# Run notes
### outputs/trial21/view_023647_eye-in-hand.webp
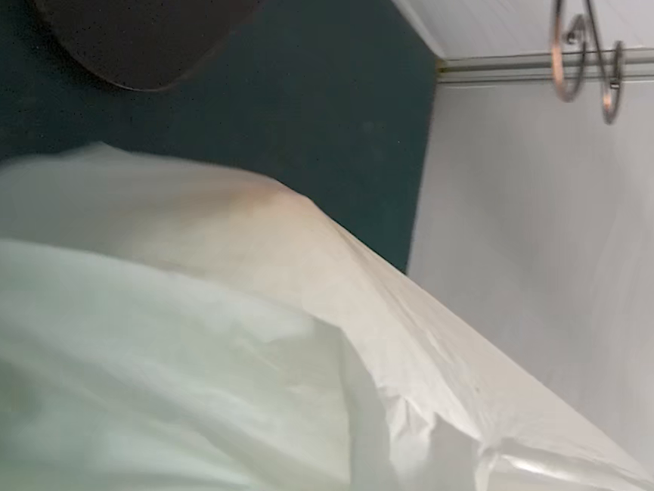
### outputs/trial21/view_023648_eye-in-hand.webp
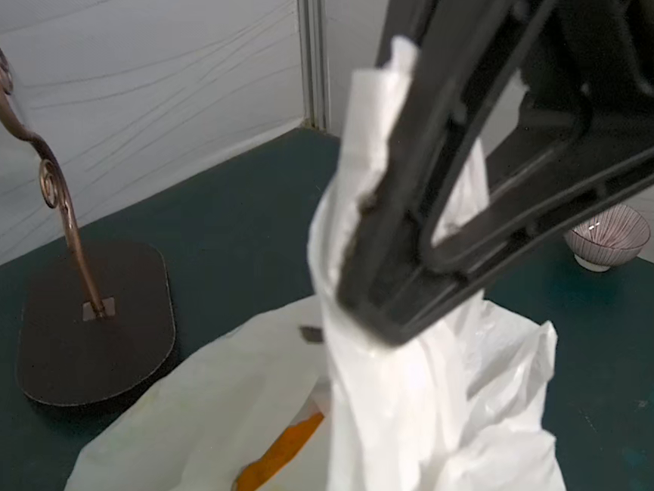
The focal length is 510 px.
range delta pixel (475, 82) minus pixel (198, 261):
-0.557 metres
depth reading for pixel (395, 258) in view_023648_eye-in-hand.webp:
0.077 metres
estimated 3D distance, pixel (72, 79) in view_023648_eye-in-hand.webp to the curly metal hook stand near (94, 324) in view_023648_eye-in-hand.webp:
0.262 metres
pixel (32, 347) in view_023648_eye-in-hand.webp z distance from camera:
0.517 metres
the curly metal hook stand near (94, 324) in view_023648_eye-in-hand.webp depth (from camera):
0.533 metres
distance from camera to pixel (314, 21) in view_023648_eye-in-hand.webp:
0.846 metres
